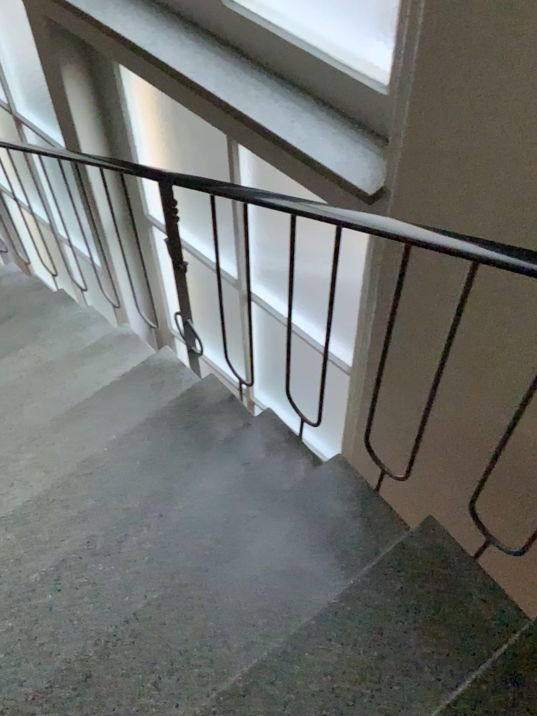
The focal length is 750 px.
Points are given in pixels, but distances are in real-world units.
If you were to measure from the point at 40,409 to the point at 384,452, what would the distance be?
1.31 m

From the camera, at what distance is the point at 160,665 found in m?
1.73

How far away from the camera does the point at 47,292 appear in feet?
12.9

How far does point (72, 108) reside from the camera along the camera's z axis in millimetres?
3005

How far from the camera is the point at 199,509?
2117 mm

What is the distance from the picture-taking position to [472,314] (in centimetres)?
179

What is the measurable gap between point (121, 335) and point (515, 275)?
211 cm

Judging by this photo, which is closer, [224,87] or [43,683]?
[43,683]

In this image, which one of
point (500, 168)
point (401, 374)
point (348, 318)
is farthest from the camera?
point (348, 318)

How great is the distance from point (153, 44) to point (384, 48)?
0.78 m

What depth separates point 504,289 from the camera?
162cm

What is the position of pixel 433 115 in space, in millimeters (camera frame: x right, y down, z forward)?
(333, -488, 1485)

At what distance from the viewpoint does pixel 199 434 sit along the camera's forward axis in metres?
2.44

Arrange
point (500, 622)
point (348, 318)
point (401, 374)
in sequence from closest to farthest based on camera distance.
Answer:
1. point (500, 622)
2. point (401, 374)
3. point (348, 318)

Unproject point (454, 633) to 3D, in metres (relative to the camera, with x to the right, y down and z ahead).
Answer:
(0.39, 0.57, 1.59)

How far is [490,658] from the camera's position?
4.70 feet

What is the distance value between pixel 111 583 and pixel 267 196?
1.10 metres

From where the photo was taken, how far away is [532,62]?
123 centimetres

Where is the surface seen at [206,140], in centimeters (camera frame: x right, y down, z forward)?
(-23, -82, 282)

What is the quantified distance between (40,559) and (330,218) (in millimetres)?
1239

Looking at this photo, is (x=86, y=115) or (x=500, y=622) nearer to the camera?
(x=500, y=622)

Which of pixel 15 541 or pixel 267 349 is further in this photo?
pixel 267 349

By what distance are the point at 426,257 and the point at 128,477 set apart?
114cm
